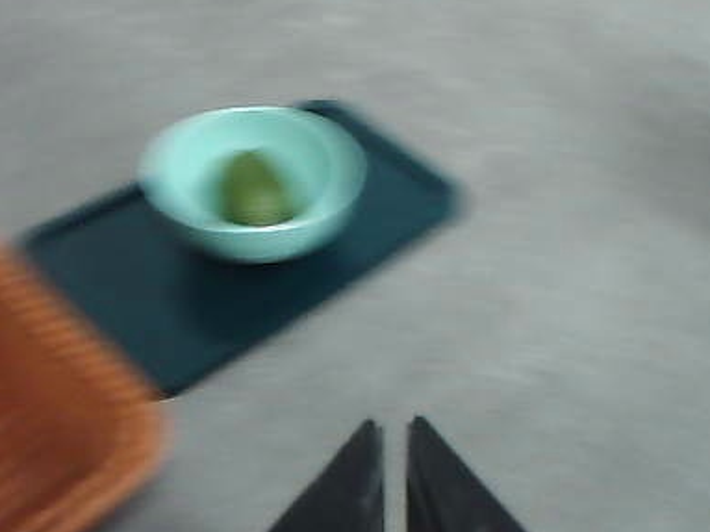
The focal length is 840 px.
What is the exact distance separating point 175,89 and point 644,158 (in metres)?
0.377

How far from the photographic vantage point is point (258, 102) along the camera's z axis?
0.680 m

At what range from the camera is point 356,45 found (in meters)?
0.742

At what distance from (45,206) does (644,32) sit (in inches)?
21.31

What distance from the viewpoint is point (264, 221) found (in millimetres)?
535

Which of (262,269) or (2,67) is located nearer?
(262,269)

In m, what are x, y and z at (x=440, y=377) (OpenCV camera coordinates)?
(0.050, 0.065, 0.493)

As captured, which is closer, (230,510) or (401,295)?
(230,510)

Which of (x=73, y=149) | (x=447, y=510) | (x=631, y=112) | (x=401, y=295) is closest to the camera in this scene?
(x=447, y=510)

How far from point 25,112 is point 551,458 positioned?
18.56 inches

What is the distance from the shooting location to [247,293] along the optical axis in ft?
1.749

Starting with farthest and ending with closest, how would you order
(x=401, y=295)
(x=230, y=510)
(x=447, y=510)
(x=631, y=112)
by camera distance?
(x=631, y=112), (x=401, y=295), (x=230, y=510), (x=447, y=510)

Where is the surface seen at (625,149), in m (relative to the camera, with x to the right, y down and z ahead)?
(0.211, -0.091, 0.646)

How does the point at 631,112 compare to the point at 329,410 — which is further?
the point at 631,112

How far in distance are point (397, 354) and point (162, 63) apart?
1.177 ft

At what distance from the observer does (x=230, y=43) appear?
73.6 centimetres

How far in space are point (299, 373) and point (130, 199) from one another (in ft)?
0.629

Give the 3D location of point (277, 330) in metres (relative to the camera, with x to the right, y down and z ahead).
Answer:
(-0.047, 0.039, 0.513)

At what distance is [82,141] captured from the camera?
640 mm

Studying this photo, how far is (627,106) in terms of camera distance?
0.685 meters

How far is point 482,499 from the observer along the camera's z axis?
9.7cm

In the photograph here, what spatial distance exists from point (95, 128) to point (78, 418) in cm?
29.0

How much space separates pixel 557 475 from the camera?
17.68 inches
